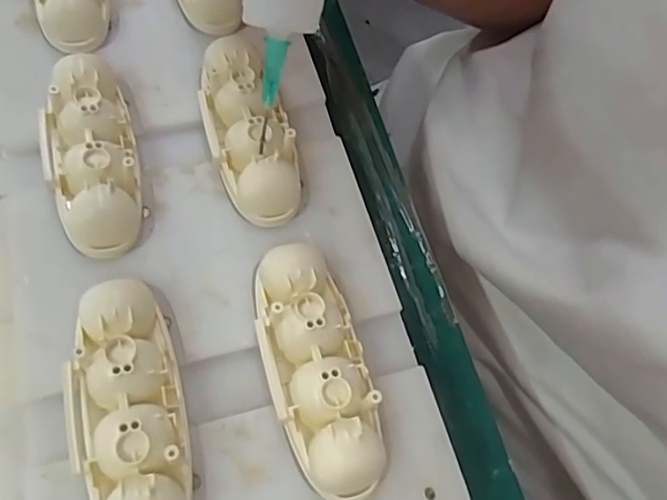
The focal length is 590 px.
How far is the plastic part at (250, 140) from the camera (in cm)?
17.5
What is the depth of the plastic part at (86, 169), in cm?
16.8
